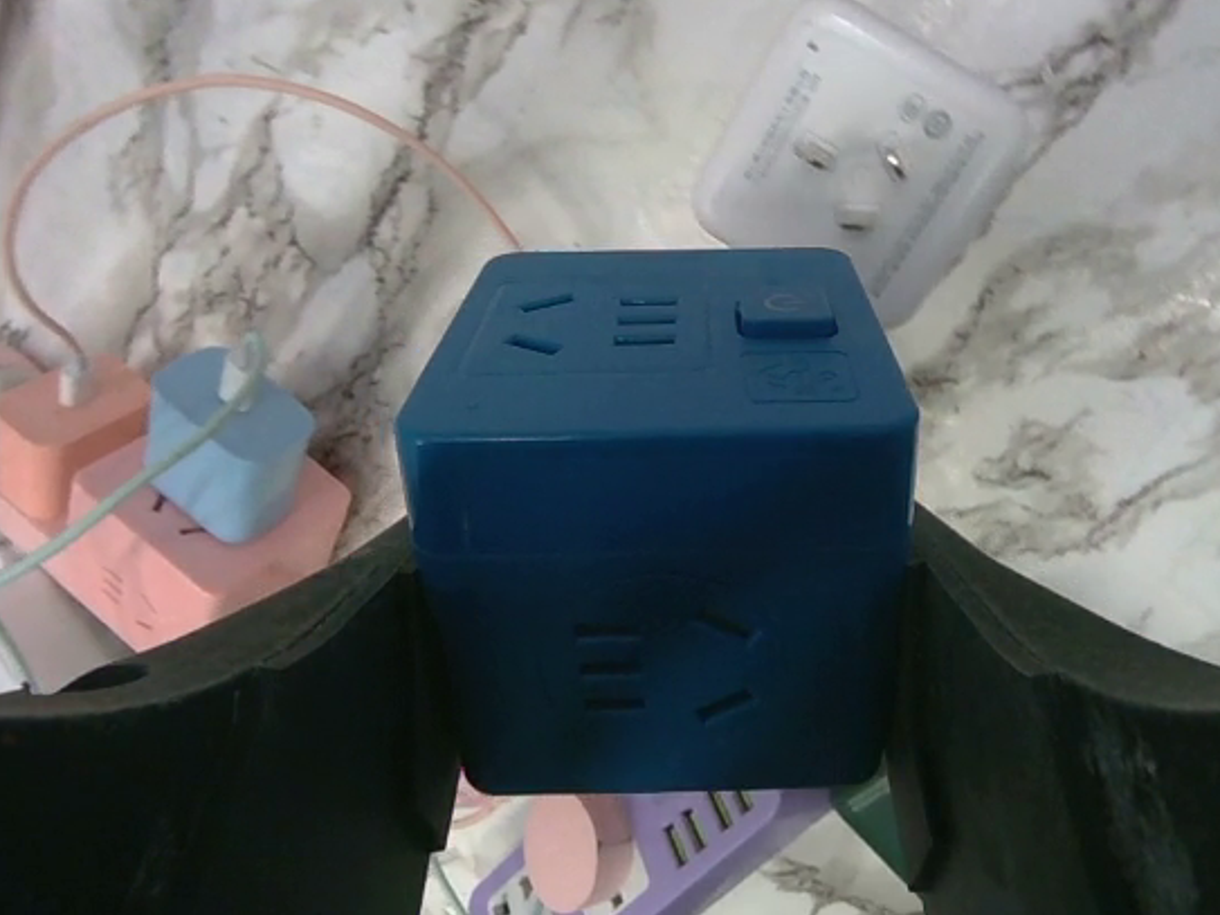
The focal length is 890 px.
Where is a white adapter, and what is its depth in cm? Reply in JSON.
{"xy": [866, 147], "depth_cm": 18.3}
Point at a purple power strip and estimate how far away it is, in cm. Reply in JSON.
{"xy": [699, 844], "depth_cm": 26.1}
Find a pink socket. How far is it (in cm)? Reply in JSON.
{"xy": [576, 837], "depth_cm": 27.2}
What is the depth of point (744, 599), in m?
0.103
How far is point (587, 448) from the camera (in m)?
0.095
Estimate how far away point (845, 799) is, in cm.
23.6
